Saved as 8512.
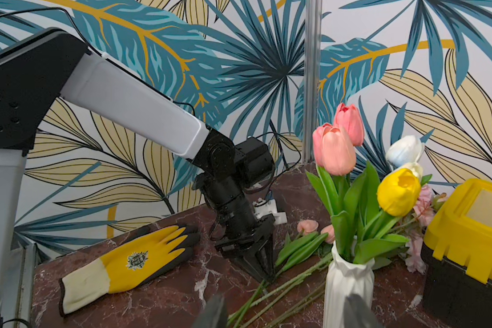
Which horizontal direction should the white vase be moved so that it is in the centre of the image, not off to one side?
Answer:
left
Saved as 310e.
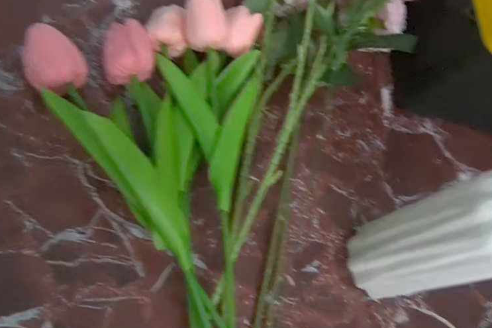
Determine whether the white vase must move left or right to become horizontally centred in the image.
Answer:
left
